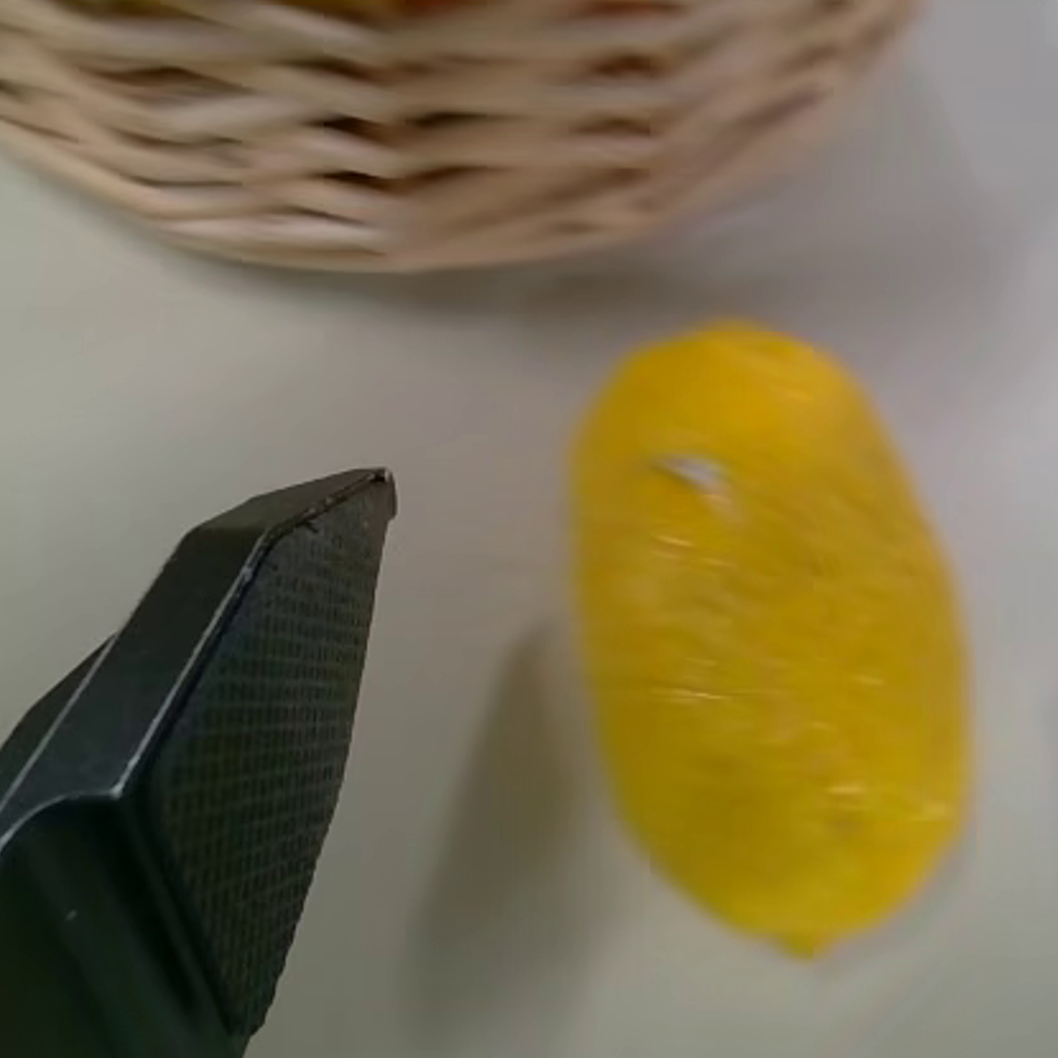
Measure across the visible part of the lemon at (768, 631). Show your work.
Real size ~ 7.0 cm
Endpoints: (701, 329), (837, 941)
Size in the image = sqrt((837 - 701)**2 + (941 - 329)**2) = 627 px
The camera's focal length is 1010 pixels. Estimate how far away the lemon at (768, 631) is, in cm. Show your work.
Distance = focal length * real size / size in the image = 1010 * 7.0 / 627 = 11.3 cm
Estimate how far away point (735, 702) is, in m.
0.101
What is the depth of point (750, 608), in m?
0.104
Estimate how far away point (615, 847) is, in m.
0.118
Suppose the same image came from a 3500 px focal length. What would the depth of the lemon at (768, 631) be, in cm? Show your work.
Distance = focal length * real size / size in the image = 3500 * 7.0 / 627 = 39.1 cm
